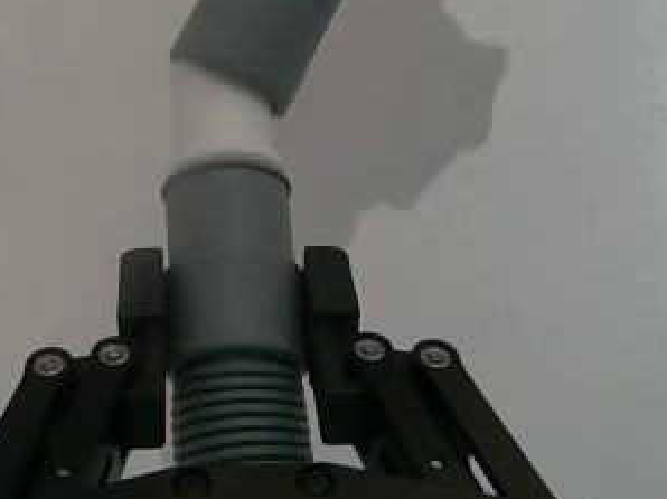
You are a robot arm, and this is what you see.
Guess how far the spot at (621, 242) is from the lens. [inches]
10.6 inches
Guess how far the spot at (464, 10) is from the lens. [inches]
12.2 inches
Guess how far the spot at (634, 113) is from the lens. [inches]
11.3 inches
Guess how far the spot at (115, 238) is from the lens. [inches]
11.3 inches
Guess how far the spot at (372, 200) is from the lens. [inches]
11.1 inches
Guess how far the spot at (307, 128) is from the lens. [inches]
11.6 inches
